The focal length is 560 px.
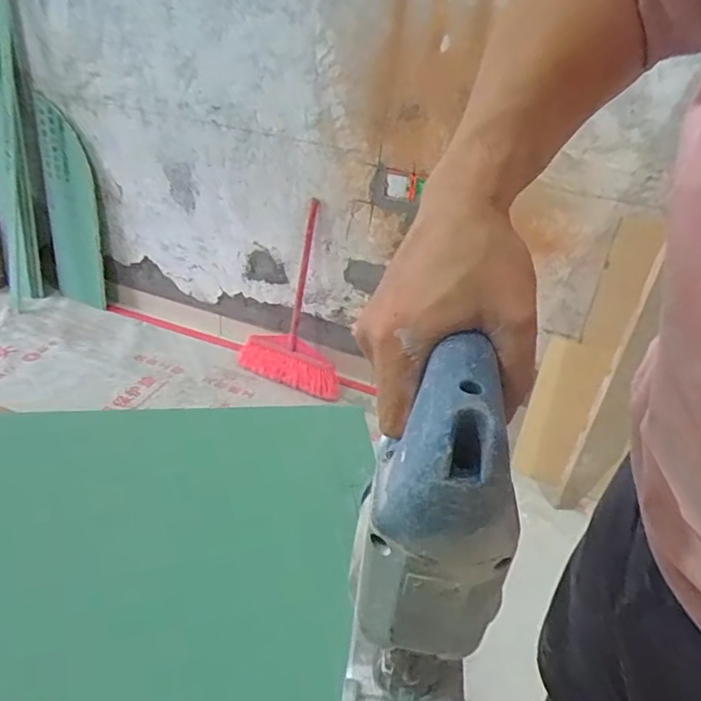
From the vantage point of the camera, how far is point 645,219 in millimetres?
1284

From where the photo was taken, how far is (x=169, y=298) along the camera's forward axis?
6.032ft

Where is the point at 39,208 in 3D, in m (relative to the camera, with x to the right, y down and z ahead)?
(-1.000, -0.455, 1.787)

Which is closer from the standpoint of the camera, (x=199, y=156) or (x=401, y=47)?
(x=401, y=47)

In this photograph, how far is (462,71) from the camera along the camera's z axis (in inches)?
52.62

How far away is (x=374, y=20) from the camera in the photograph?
4.173 feet

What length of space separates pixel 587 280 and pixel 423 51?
0.676 m

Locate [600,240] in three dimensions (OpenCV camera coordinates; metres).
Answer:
(0.599, -0.263, 1.329)

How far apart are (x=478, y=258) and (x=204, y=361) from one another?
1.597 metres

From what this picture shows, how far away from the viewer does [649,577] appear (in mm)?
432

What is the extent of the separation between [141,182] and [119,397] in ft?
2.073

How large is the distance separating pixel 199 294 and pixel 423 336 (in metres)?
1.651

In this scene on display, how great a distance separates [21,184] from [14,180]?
0.036m

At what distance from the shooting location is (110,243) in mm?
1786

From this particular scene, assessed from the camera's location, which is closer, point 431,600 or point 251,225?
point 431,600

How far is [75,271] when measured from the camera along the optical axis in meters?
1.858

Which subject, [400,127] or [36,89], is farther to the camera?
[36,89]

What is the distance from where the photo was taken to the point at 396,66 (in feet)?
4.293

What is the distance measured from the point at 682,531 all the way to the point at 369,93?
125.4 cm

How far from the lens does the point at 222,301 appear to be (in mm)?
1806

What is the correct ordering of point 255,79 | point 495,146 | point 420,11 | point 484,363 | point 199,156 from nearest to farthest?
point 484,363 < point 495,146 < point 420,11 < point 255,79 < point 199,156

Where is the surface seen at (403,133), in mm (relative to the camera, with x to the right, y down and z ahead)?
(132, -545, 1392)

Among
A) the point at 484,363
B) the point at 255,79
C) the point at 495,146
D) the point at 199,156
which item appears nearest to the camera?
the point at 484,363
